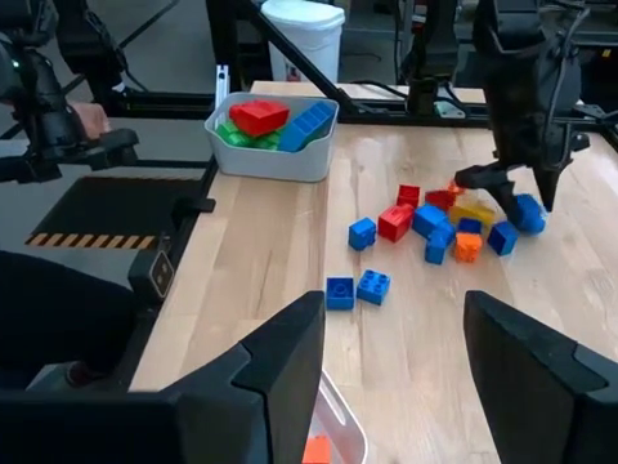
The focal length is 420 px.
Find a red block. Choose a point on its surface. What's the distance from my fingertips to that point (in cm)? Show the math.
Where the fingertips would meet: at (395, 304), depth ~ 10.9 cm
Red block: at (259, 116), depth ~ 64.2 cm
Ahead = object depth - fingertip depth = 64.2 - 10.9 = 53.3 cm
Right of the fingertips ~ -15.6 cm
Down from the fingertips ~ -19.8 cm
Straight-line distance = sqrt(ahead**2 + right**2 + down**2) = sqrt(53.3**2 + (-15.6)**2 + (-19.8)**2) = 59.0 cm
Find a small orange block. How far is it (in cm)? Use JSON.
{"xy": [469, 240], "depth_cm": 53.9}
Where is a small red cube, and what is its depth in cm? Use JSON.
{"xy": [408, 191], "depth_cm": 62.2}
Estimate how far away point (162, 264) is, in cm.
48.1
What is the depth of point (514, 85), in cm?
48.5
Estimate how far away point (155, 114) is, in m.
0.818
